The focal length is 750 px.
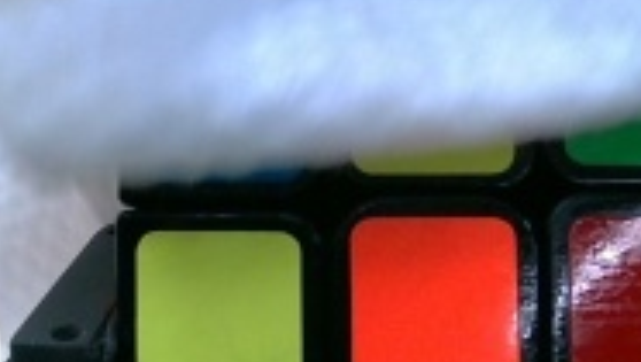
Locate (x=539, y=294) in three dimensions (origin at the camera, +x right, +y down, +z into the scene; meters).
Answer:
(0.022, 0.011, 0.074)

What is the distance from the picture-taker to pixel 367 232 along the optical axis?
75mm

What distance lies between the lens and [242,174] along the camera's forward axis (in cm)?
7.6

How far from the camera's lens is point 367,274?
7.5 centimetres

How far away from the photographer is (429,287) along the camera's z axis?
0.244 feet

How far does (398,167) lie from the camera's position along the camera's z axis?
7.7 cm

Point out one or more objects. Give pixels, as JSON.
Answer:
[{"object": "white wipe", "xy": [418, 29]}]

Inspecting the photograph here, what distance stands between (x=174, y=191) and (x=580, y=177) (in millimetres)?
41

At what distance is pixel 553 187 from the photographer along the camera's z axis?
0.254ft

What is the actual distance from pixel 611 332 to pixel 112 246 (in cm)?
5.9

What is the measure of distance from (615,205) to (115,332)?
52mm

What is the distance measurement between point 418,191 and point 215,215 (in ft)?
0.069

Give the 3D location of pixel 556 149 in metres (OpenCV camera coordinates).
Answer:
(0.024, -0.003, 0.076)

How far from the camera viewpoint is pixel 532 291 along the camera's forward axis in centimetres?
7.4

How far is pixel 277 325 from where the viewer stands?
0.244 ft
